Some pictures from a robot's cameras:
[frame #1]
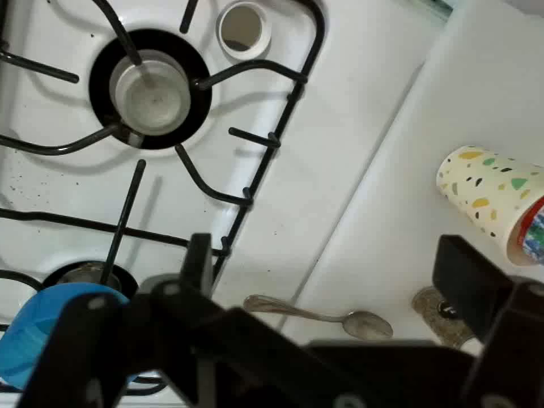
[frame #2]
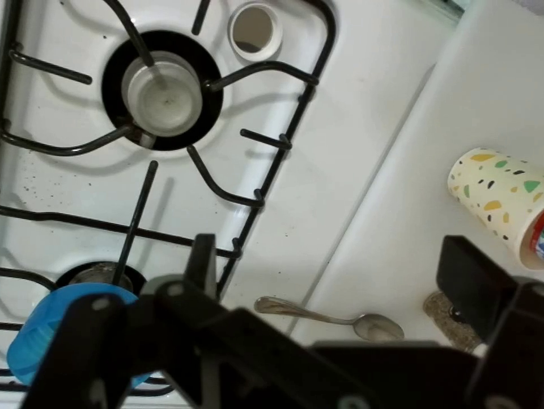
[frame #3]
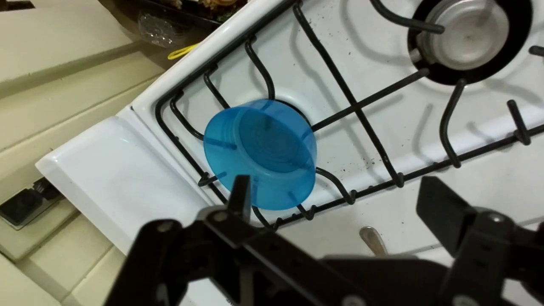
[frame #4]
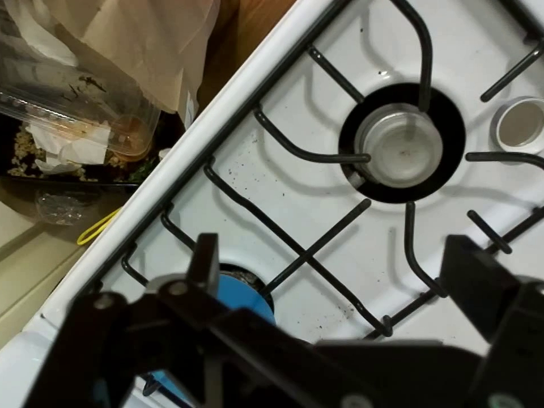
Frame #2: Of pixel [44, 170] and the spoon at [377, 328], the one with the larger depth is the spoon at [377, 328].
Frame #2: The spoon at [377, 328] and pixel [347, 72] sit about 31.0 centimeters from each other.
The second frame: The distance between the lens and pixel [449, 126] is 42.6 centimeters.
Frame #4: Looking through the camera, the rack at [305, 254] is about 33.9 centimeters away.
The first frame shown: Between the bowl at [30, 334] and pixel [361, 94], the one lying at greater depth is pixel [361, 94].
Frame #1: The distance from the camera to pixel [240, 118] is 38.2 centimeters.
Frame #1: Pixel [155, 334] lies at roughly 11.1 centimeters from the camera.
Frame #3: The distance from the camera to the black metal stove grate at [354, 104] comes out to 30.2 centimeters.
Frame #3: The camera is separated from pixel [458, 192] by 34.8 centimeters.
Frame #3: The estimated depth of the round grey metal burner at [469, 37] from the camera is 27.8 centimeters.
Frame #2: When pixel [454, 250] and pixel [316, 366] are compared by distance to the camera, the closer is pixel [316, 366].
